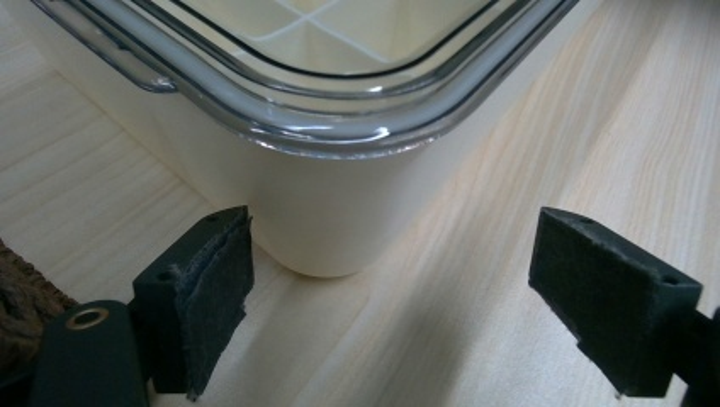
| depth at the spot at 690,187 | 15.7 cm. |
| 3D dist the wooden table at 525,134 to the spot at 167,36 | 14.7 cm. |
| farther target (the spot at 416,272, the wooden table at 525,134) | The wooden table at 525,134. |
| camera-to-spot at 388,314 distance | 11.8 cm. |
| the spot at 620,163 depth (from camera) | 16.2 cm. |
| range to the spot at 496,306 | 12.3 cm. |
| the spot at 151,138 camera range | 12.9 cm. |
